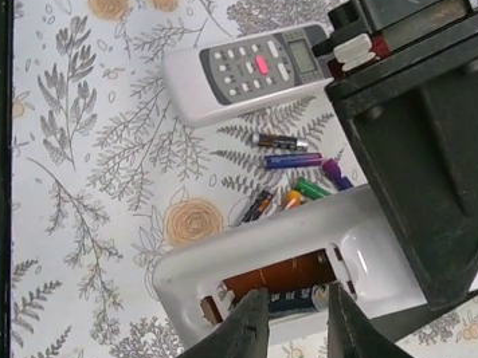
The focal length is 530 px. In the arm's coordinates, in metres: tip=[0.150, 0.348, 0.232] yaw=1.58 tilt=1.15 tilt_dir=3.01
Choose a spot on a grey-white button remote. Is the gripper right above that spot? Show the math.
Grey-white button remote: at (250, 71)
Spot straight below the gripper: (202, 341)
Offset right in the image ≈ 0.021 m
Offset up in the image ≈ 0.189 m
Image right, in the arm's axes = (cos(yaw), sin(yaw)) = (cos(1.58), sin(1.58)) = (-0.009, 1.000)
Image up, in the arm's axes = (-sin(yaw), cos(yaw)) = (-1.000, -0.009)
Move = offset right × image right + offset up × image up = 0.021 × (-0.009, 1.000) + 0.189 × (-1.000, -0.009) = (-0.189, 0.019) m
Target = tip + move = (0.150, 0.348) + (-0.189, 0.019) = (-0.039, 0.367) m
Length of the move = √((-0.189)² + 0.019²) = 0.190 m
Lined up (within 0.02 m)? 0.190 ≥ 0.02, so no
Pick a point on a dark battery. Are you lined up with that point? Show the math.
Dark battery: at (302, 299)
Spot straight below the gripper: (202, 341)
Offset right in the image ≈ 0.016 m
Offset up in the image ≈ 0.007 m
Image right, in the arm's axes = (cos(yaw), sin(yaw)) = (cos(1.58), sin(1.58)) = (-0.009, 1.000)
Image up, in the arm's axes = (-sin(yaw), cos(yaw)) = (-1.000, -0.009)
Move = offset right × image right + offset up × image up = 0.016 × (-0.009, 1.000) + 0.007 × (-1.000, -0.009) = (-0.007, 0.016) m
Target = tip + move = (0.150, 0.348) + (-0.007, 0.016) = (0.143, 0.364) m
Length of the move = √((-0.007)² + 0.016²) = 0.017 m
Lined up (within 0.02 m)? 0.017 < 0.02, so yes
